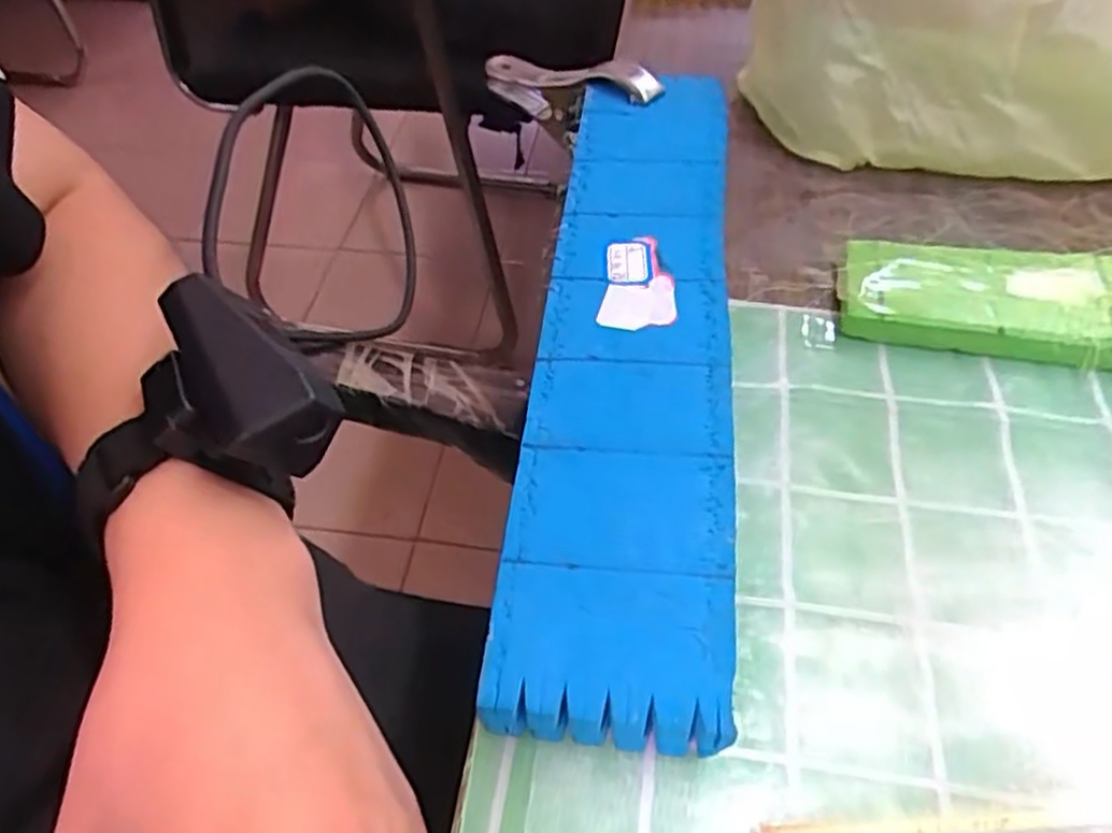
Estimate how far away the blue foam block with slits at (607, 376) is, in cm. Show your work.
Edge pixels: (603, 86), (603, 742)
True span ≈ 25.1 cm
Span in the image = 742 − 86 = 656 px
Focal length ≈ 800 px
Depth = focal length × true span / span in the image = 800 × 25.1 / 656 = 30.6 cm
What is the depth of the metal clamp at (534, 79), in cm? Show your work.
Edge pixels: (488, 85), (663, 92)
True span ≈ 9.5 cm
Span in the image = √((663 − 488)² + (92 − 85)²) = 175 px
Depth = focal length × true span / span in the image = 800 × 9.5 / 175 = 43.4 cm
